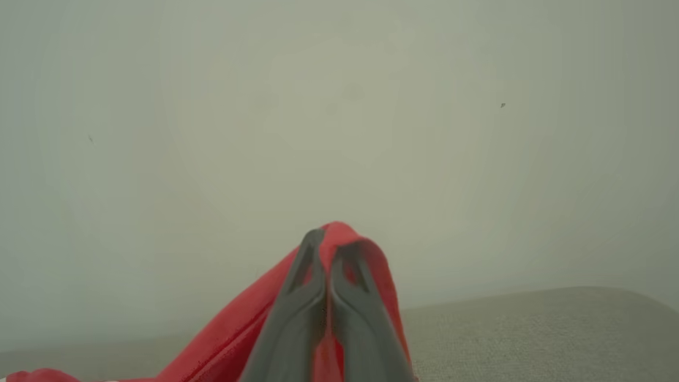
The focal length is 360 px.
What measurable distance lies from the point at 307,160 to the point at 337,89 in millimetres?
107

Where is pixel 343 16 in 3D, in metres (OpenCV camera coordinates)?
(0.006, -0.224, 0.488)

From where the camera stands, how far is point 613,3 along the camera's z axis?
0.454 m

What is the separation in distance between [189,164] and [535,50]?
1.656 ft

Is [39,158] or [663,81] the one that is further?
[39,158]

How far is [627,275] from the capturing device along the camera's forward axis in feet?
1.775

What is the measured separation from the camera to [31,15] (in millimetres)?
506

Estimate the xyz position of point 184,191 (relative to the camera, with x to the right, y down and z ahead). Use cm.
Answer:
(-23.6, 0.1, 55.2)

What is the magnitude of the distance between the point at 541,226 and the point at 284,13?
1.552 feet

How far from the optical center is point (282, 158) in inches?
21.05

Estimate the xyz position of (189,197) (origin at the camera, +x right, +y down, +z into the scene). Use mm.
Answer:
(-229, 11, 553)

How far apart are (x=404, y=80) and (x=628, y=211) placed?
38.9cm

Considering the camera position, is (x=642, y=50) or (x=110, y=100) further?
(x=110, y=100)

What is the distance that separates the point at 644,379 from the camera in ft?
0.891

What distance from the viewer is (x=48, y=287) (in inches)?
23.60

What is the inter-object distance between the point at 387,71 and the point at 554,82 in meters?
0.224

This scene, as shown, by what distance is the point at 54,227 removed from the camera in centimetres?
57.5

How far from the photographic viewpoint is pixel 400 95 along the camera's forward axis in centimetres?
50.8

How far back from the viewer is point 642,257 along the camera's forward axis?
534 millimetres

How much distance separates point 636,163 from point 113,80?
0.756m
